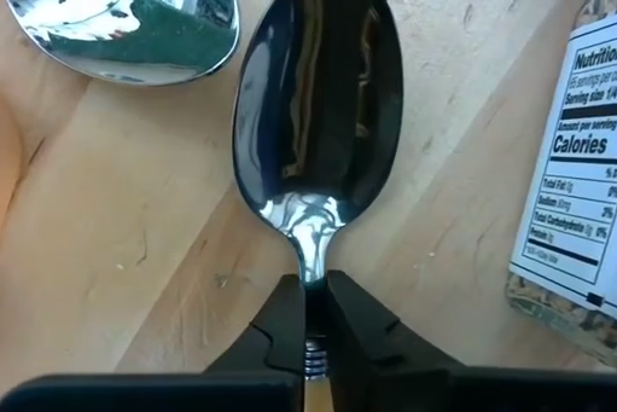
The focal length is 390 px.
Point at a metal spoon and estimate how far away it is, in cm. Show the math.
Position in the image: (145, 42)
Opposite edges: (35, 42), (237, 42)
Size in the image = 237 - 35 = 202 px
Actual size: about 4.6 cm
Distance = focal length * actual size / size in the image = 390 * 4.6 / 202 = 8.9 cm
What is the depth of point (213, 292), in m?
0.11
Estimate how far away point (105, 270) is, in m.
0.10
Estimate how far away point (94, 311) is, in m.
0.11
